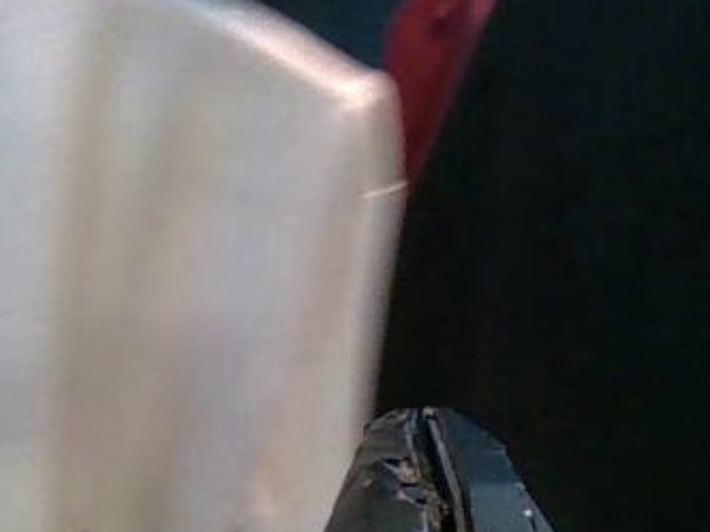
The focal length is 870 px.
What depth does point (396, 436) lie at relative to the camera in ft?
0.30

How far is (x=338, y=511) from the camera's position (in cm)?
8.3

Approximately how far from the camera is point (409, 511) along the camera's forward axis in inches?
3.08

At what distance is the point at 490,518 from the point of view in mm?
76

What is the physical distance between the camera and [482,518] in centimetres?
7.6

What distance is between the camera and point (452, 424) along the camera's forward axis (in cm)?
9.3

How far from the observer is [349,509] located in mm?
82
